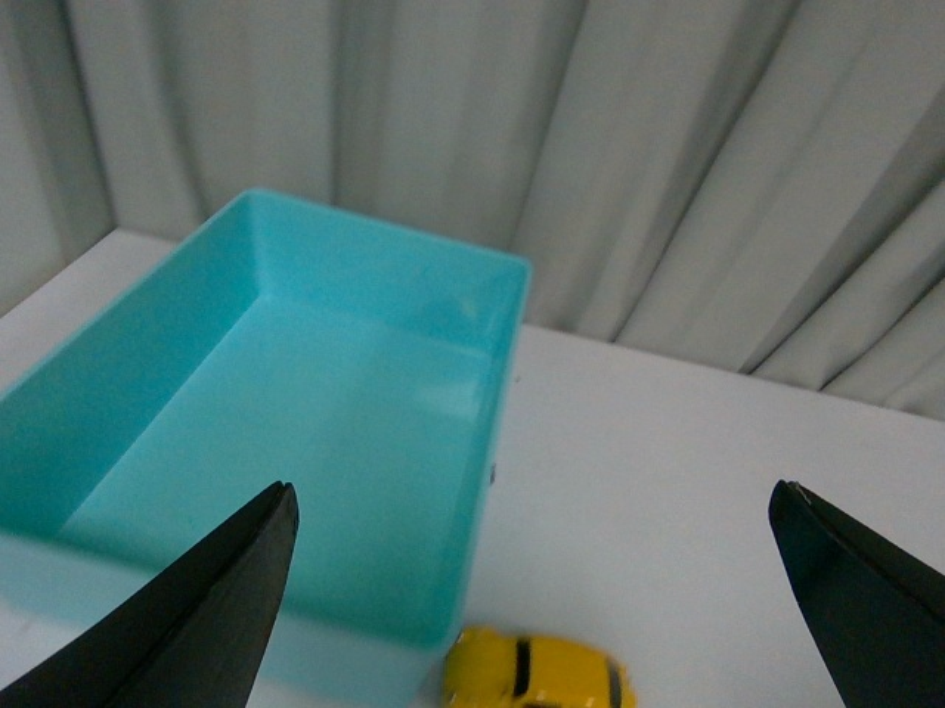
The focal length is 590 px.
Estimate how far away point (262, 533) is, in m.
0.085
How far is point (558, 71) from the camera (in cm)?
42.4
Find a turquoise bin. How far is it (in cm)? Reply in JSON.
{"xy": [510, 282], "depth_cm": 47.3}
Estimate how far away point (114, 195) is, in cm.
54.0
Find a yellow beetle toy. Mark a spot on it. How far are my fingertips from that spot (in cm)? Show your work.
Where the fingertips would meet: pixel (523, 486), depth ≈ 10.2 cm
Yellow beetle toy: pixel (539, 671), depth ≈ 29.4 cm
Ahead = object depth − fingertip depth = 29.4 − 10.2 = 19.2 cm
Right of the fingertips ≈ 2.5 cm
Down from the fingertips ≈ 13.4 cm
Straight-line distance = √(ahead² + right² + down²) = √(19.2² + 2.5² + 13.4²) = 23.5 cm
